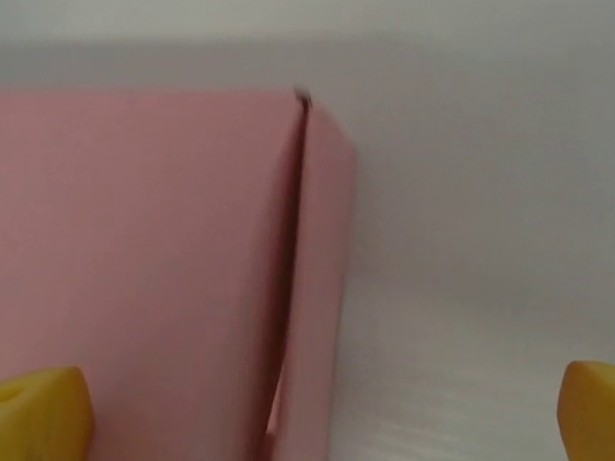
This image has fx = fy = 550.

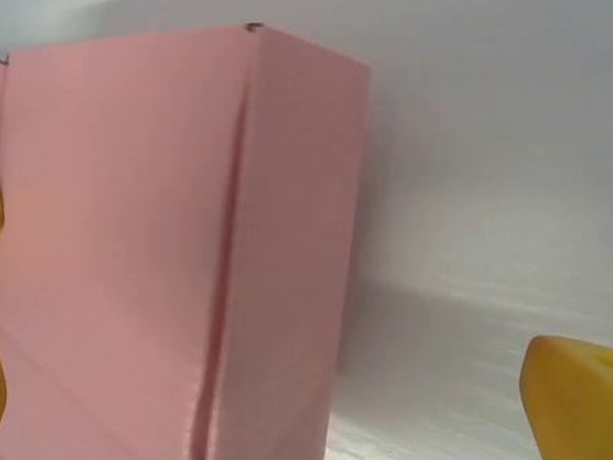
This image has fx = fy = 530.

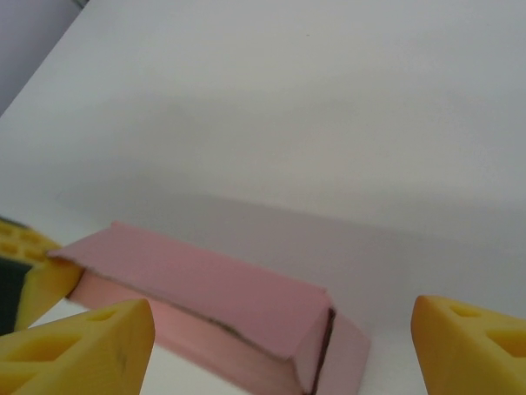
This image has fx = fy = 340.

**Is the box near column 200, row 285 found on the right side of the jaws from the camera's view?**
No.

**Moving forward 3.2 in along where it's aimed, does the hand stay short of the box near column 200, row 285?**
No.

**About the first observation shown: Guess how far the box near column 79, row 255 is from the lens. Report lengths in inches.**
4.7 in.

